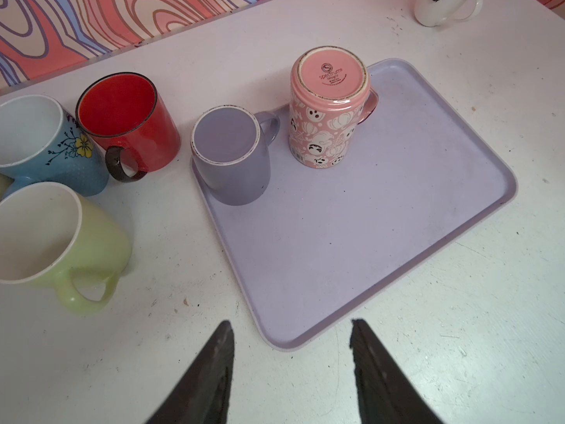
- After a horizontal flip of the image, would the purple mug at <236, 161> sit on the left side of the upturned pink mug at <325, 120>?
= no
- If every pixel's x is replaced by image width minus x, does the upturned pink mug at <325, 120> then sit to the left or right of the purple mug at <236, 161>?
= left
